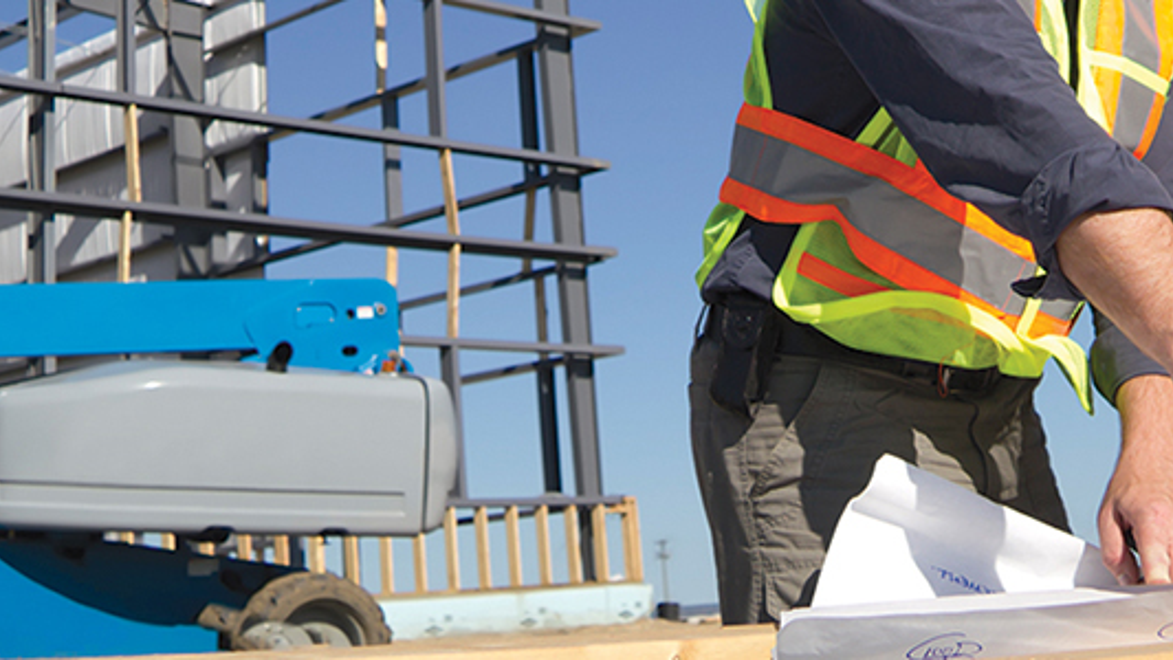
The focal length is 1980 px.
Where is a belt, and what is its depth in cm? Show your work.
Pixel: (861, 359)
Opposite edges: (709, 309), (1028, 379)
Span in the image = √((1028 - 709)² + (379 - 309)²) = 327 px
Actual span ≈ 36.5 cm
Distance from the camera = focal length × actual span / span in the image = 1980 × 36.5 / 327 = 221.0 cm
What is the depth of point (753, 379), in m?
2.204
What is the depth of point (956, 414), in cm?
227.9
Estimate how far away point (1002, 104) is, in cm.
174.2
